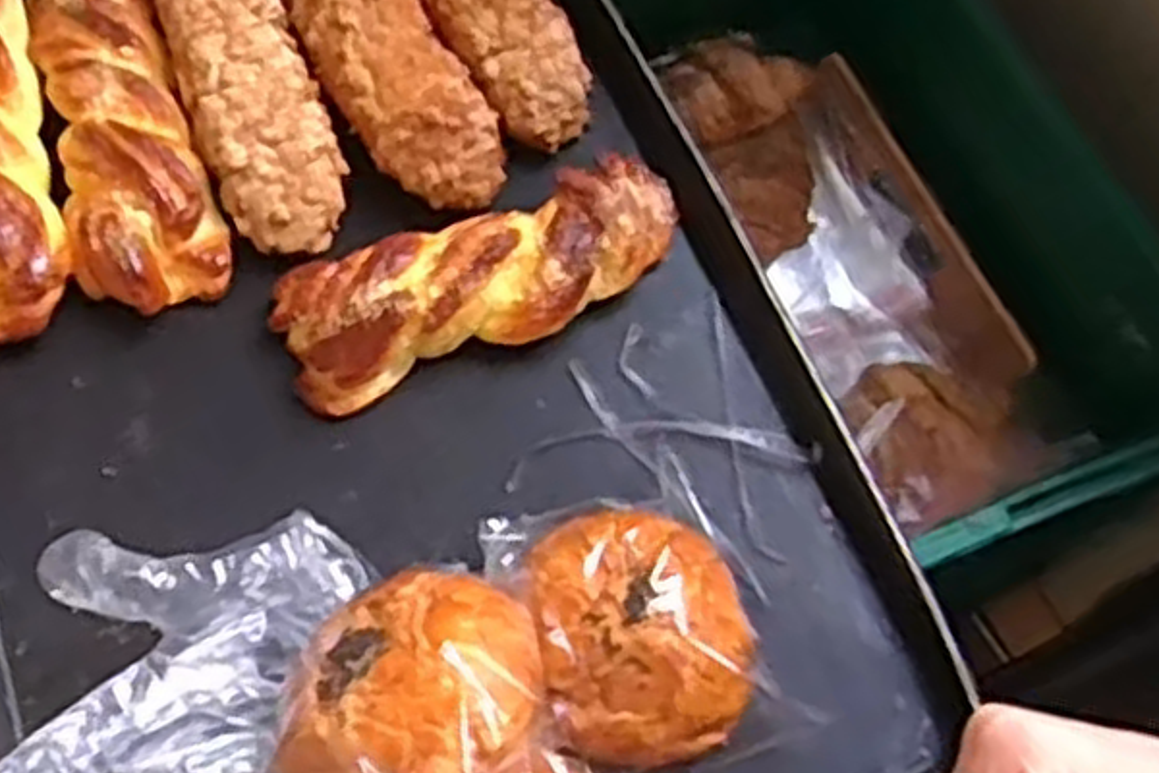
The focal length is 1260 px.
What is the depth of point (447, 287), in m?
0.602
